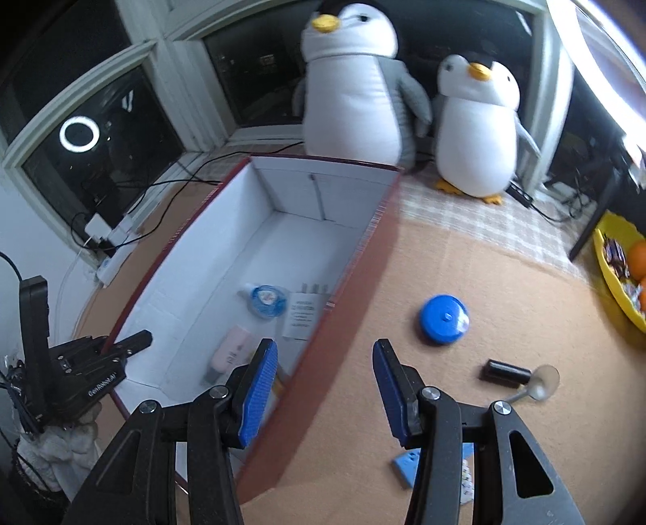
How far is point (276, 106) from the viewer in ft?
1.642

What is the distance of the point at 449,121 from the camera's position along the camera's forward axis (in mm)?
240

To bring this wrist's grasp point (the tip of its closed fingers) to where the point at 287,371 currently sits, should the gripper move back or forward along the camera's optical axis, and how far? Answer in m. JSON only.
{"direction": "forward", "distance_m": 0.104}

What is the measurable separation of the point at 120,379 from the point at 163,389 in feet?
0.365

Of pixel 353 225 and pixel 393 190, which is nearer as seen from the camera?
pixel 393 190

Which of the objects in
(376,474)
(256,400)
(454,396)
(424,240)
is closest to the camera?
(256,400)

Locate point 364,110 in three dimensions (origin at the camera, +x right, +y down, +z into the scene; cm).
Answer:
(5.1, -21.6, 25.9)

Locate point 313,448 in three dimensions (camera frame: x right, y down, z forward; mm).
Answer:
(-9, 153, 191)

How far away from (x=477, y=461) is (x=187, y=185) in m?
0.623

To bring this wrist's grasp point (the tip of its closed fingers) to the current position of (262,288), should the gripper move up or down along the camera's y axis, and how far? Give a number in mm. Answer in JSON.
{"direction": "up", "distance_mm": 28}

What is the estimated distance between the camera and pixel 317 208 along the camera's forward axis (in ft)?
1.021

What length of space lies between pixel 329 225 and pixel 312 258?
56 millimetres

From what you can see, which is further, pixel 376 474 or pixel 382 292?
pixel 382 292

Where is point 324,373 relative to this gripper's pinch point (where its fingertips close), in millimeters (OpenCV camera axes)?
(-1, 33, 49)

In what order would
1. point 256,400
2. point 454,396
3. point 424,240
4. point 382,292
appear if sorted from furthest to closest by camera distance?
1. point 424,240
2. point 382,292
3. point 454,396
4. point 256,400

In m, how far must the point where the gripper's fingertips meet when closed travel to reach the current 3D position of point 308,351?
0.013

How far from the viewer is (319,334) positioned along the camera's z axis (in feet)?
0.468

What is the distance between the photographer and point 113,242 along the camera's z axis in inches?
14.33

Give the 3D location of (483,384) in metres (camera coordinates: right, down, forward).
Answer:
(0.153, 0.100, 0.188)

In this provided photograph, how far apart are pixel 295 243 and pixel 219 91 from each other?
19.08 inches

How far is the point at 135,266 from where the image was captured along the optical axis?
1.227 feet

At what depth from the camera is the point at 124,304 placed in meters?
0.329

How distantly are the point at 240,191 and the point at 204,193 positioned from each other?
8.50 inches

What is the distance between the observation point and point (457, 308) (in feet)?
0.723

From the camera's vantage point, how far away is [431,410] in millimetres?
68

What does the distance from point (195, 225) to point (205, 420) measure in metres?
0.230
